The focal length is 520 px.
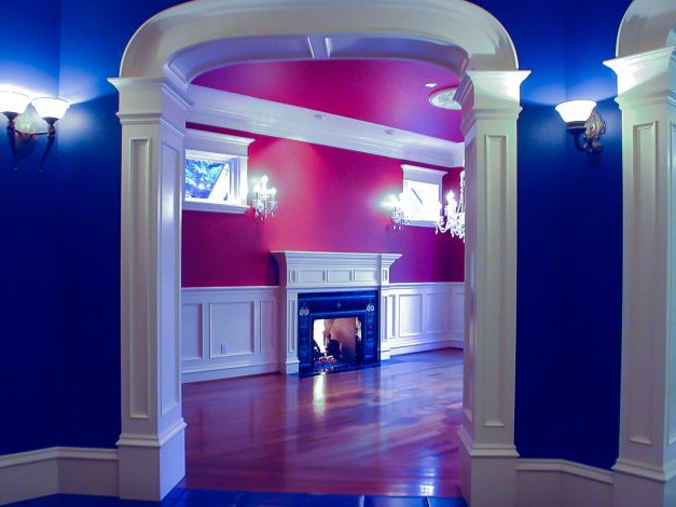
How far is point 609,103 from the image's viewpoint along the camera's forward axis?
283 centimetres

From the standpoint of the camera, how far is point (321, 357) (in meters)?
7.04

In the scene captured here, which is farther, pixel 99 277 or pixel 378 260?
pixel 378 260

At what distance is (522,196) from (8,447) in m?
3.29

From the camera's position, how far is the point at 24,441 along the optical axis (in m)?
3.06

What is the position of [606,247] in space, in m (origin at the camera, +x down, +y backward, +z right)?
(-0.03, -2.83, 1.46)

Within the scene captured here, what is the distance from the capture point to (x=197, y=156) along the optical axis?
246 inches

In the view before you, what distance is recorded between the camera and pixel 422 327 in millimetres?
8377

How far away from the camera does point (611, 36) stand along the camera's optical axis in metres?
2.83

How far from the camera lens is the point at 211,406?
5.11 meters

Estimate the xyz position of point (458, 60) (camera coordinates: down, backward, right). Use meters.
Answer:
(-1.16, -3.15, 0.73)

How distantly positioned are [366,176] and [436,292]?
7.65 ft

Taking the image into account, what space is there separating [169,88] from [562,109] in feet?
7.45

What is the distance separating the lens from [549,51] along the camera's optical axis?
2987 millimetres

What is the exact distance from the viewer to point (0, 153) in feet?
9.78

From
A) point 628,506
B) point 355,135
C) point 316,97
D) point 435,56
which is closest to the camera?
point 628,506

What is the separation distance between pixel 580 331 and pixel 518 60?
1574 mm

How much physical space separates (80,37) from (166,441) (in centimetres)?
250

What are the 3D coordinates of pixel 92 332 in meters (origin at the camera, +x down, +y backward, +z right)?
(0.48, -3.14, -1.48)

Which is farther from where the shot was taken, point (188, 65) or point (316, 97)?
point (316, 97)

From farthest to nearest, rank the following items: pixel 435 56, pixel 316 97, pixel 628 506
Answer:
pixel 316 97 > pixel 435 56 > pixel 628 506

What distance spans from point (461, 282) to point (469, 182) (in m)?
5.69

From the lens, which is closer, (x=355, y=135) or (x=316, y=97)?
(x=316, y=97)
